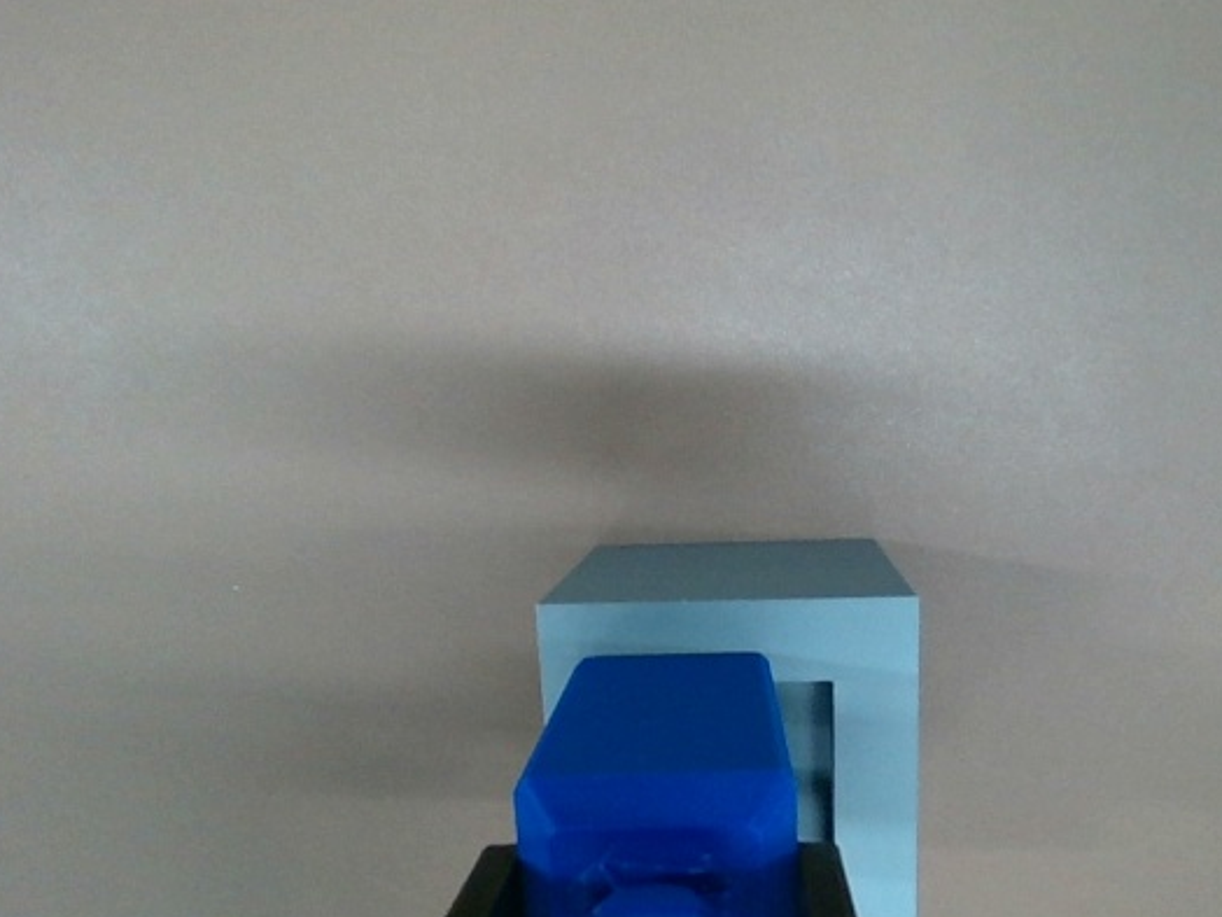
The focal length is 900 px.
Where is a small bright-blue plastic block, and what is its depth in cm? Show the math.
Location: (658, 782)
Edges: (519, 849), (797, 843)
Apparent span = √((797 - 519)² + (849 - 843)²) = 278 px
Real span ≈ 4.3 cm
Distance from the camera = focal length × real span / apparent span = 900 × 4.3 / 278 = 13.9 cm
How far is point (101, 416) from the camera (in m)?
0.286
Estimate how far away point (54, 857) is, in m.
0.314
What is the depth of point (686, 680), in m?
0.188
